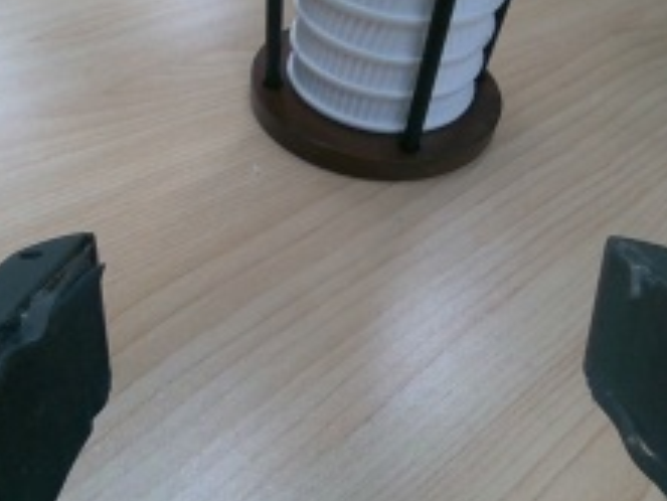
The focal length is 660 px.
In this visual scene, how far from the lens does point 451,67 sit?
0.24m

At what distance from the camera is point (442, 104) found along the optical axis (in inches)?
10.06

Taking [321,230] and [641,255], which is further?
[321,230]

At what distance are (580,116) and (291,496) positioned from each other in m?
0.22

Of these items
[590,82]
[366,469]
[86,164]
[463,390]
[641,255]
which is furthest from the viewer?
[590,82]

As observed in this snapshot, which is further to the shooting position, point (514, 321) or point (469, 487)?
point (514, 321)

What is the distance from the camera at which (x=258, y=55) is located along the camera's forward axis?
0.29m

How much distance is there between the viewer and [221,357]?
19.5cm

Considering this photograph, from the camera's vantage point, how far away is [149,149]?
25.6 centimetres

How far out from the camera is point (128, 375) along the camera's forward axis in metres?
0.19

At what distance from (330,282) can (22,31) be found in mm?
199

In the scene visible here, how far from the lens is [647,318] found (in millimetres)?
90

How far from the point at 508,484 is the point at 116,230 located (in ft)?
0.49

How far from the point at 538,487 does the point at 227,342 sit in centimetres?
9.8

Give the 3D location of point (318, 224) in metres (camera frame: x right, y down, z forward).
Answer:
(-0.006, -0.009, 0.238)

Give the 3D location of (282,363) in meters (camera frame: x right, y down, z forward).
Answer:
(-0.016, 0.034, 0.196)

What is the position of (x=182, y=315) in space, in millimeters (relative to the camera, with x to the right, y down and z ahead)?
(-48, 21, 204)

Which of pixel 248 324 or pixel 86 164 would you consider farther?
pixel 86 164

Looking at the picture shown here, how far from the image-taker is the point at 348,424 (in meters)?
0.18

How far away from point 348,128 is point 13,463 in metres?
0.20

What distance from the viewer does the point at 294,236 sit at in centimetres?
23.2

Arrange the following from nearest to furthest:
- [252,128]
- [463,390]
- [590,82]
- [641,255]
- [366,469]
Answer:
[641,255] → [366,469] → [463,390] → [252,128] → [590,82]
